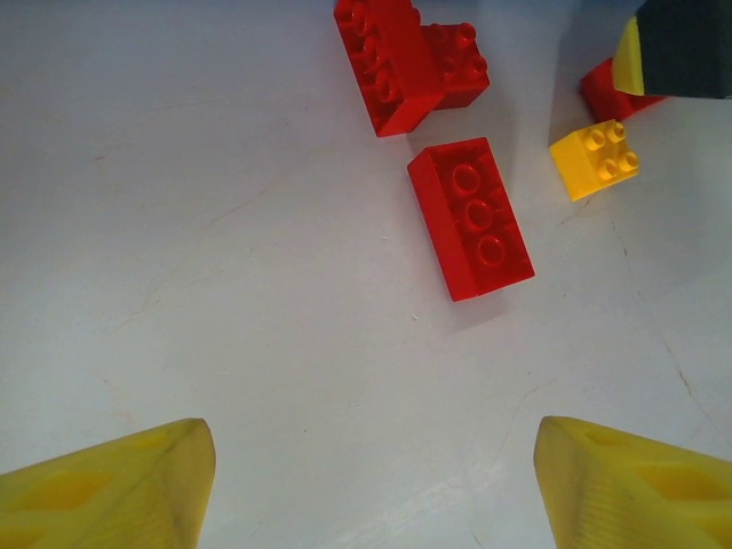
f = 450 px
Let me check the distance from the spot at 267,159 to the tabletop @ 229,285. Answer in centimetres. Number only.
5.4
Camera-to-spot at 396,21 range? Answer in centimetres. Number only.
17.8
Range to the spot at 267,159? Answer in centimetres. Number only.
18.2
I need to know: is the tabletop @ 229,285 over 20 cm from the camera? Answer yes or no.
No
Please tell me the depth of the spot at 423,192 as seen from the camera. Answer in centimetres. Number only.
19.2
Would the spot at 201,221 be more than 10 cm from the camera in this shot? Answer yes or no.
Yes
